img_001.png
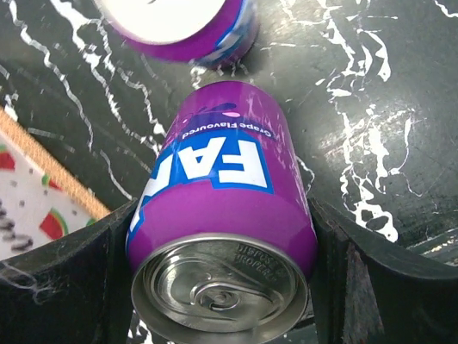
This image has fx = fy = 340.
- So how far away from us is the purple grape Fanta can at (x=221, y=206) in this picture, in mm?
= 99
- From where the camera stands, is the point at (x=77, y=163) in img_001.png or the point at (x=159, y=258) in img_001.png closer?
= point at (x=159, y=258) in img_001.png
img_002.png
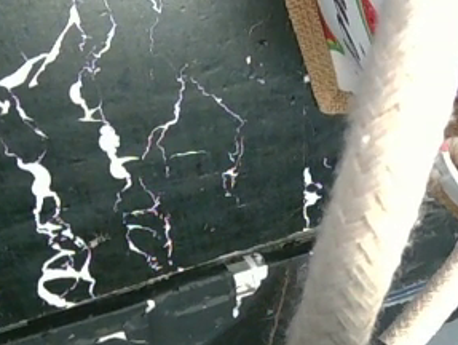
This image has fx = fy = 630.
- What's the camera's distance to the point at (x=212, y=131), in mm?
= 299
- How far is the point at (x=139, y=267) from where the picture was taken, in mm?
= 330
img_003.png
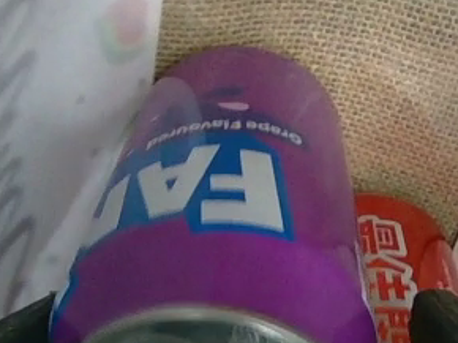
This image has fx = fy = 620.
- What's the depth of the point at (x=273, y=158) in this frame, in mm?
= 128
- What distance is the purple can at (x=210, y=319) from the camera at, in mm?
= 98
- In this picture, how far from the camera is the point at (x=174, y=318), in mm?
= 99
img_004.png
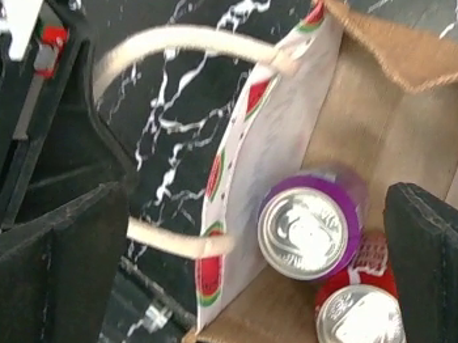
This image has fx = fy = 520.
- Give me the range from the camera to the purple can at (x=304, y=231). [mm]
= 304
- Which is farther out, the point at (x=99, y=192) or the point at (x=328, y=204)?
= point at (x=328, y=204)
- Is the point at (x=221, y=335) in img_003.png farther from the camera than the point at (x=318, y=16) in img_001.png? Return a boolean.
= false
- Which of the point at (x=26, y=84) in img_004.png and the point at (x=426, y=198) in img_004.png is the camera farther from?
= point at (x=26, y=84) in img_004.png
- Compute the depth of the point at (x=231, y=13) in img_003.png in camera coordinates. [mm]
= 191
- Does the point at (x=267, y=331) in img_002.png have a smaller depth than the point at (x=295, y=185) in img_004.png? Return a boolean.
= true
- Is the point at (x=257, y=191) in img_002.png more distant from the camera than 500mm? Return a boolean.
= false
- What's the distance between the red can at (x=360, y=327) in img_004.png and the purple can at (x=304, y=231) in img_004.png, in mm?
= 65
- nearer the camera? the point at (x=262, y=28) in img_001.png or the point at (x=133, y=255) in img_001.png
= point at (x=133, y=255) in img_001.png
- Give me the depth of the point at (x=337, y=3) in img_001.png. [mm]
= 221
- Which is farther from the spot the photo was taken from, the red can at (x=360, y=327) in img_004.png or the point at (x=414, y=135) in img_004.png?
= point at (x=414, y=135) in img_004.png
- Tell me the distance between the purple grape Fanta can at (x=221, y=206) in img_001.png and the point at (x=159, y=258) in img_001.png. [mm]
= 23
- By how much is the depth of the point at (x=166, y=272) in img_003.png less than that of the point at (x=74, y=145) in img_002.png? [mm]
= 178
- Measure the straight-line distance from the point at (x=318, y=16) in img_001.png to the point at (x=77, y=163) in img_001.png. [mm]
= 215
